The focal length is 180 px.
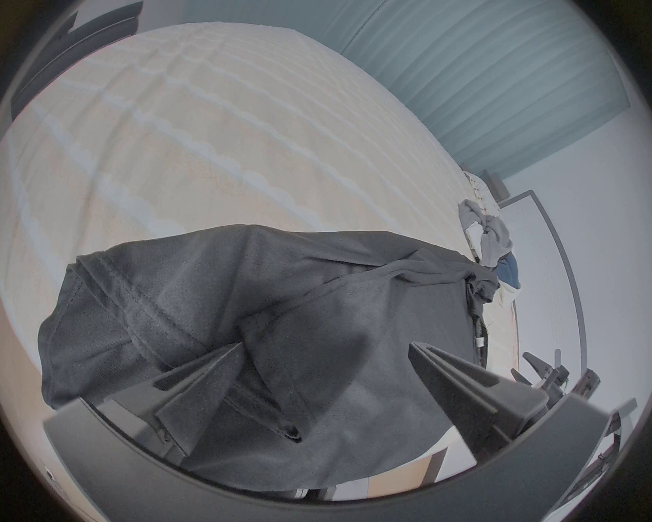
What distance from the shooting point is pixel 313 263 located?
13.6cm

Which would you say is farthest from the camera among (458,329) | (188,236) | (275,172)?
(458,329)

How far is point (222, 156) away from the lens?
0.412ft

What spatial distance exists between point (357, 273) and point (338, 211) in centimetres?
6.5

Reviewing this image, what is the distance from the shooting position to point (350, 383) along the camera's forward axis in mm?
118

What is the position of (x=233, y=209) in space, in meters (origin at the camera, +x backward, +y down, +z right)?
(-0.119, -0.038, -0.069)

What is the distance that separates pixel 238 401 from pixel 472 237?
1.911 ft

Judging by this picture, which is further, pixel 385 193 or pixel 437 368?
pixel 385 193

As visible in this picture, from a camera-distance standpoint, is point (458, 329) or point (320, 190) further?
point (458, 329)

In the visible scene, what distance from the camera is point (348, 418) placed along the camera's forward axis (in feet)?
0.347

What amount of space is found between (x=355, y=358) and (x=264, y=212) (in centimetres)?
13.6

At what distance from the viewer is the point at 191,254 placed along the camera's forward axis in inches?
3.66

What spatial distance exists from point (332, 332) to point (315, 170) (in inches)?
6.30

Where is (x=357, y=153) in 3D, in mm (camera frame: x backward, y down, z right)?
(-233, -159, 48)

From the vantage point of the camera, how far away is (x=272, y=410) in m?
0.086

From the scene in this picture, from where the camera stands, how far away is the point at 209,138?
0.122 metres

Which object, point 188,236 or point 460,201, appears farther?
point 460,201

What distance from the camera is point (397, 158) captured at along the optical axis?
0.310 m

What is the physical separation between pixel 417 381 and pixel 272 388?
0.506 feet

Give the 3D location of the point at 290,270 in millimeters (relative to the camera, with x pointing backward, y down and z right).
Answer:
(-124, 7, -25)

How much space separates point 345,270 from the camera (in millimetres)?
150

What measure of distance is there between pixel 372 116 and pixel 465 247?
403 millimetres

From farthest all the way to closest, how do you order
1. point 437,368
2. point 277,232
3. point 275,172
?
1. point 275,172
2. point 277,232
3. point 437,368
